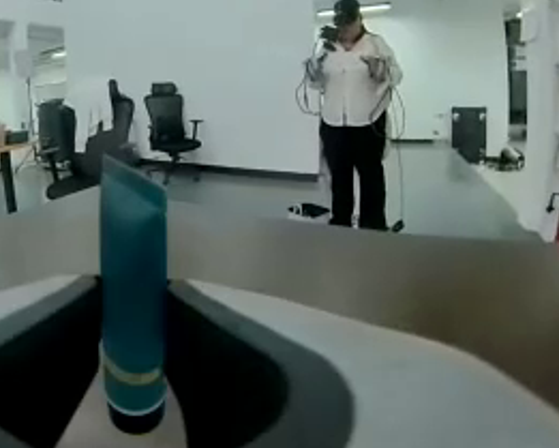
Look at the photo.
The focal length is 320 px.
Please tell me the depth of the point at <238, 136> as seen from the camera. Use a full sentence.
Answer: The camera is separated from the point at <238, 136> by 11.8 feet.
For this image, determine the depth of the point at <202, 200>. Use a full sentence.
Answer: The point at <202, 200> appears at a camera distance of 9.7 feet.
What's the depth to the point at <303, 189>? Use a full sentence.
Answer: The point at <303, 189> sits 11.1 feet from the camera.
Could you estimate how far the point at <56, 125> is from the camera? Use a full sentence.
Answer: The estimated depth of the point at <56, 125> from the camera is 11.0 feet.
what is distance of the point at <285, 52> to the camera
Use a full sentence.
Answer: From the viewpoint of this photo, the point at <285, 52> is 10.5 feet away.
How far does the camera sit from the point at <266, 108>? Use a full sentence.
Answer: The range from the camera to the point at <266, 108> is 11.3 feet.
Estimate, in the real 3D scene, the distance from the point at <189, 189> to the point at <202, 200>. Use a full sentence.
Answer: The real-world distance between the point at <189, 189> and the point at <202, 200> is approximately 1.1 feet.
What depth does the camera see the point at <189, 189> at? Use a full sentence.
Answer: Judging by eye, the point at <189, 189> is 10.5 feet from the camera.
